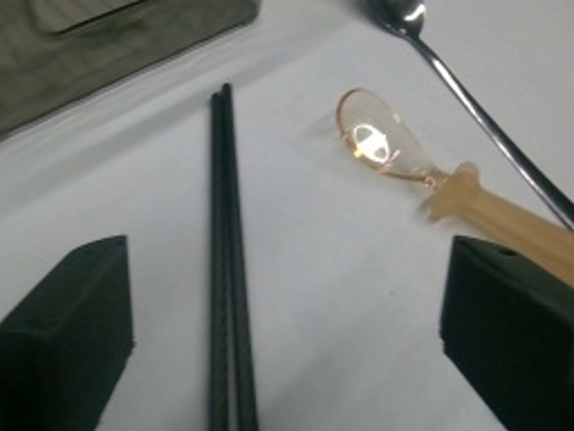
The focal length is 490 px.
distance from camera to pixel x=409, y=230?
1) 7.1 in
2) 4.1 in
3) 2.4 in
1
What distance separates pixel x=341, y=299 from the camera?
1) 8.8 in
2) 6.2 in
2
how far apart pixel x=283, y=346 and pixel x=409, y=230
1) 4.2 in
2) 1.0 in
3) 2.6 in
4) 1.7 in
3
